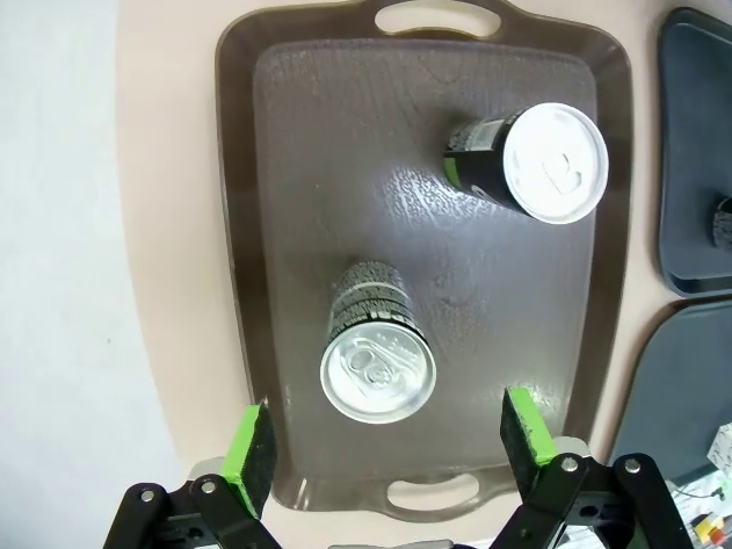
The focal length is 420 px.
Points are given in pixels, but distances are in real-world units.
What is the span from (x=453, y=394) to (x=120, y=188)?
0.302 m

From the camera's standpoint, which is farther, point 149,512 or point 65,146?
point 65,146

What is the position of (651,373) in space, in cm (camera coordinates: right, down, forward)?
(27.9, 9.3, 33.5)

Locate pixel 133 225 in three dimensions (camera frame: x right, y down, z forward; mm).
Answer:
(-169, -37, 274)

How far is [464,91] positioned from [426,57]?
3.4cm

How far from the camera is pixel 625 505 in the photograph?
7.4cm

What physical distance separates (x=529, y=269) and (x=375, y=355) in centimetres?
16.9

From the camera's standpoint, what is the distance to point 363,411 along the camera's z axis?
18.9 cm

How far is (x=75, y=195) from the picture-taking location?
26.3cm

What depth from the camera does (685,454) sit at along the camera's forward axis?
38.4 centimetres

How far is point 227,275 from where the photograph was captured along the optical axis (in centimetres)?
28.9

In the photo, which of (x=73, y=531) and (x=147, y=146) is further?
(x=73, y=531)

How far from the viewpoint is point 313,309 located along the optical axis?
0.973 feet

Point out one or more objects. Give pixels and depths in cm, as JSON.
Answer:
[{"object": "brown tray", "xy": [234, 226], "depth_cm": 25.5}]

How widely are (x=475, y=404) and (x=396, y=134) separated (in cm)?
22.2

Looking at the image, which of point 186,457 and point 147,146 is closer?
point 147,146

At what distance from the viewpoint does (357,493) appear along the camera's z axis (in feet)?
1.121

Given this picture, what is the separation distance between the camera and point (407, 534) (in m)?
0.382
